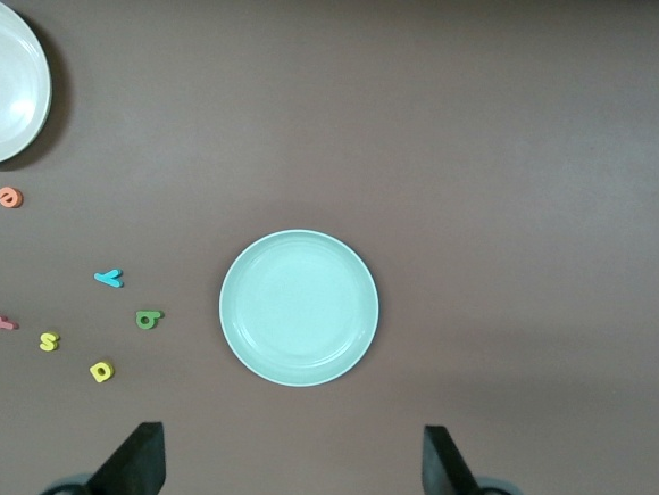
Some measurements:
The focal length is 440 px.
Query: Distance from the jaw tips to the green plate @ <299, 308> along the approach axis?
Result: 0.402 m
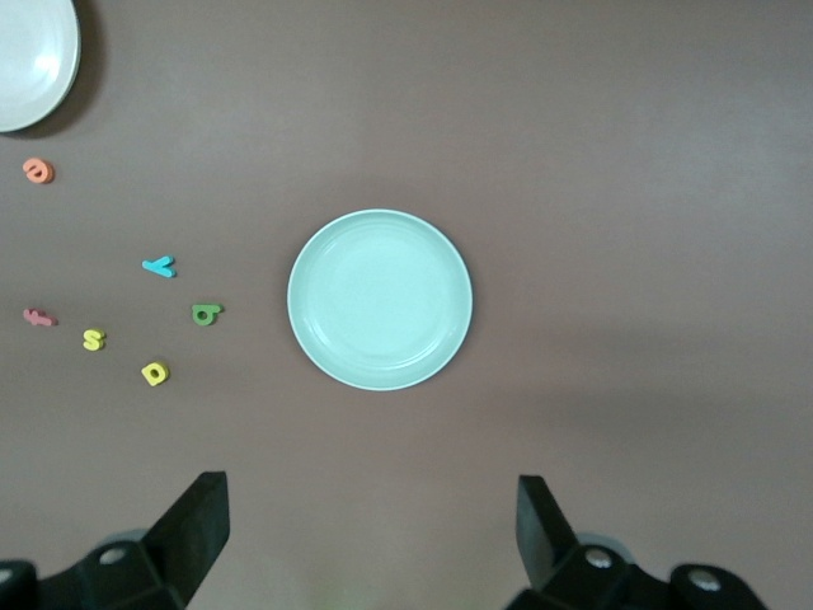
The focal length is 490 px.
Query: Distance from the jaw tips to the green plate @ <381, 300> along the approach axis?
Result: 0.388 m
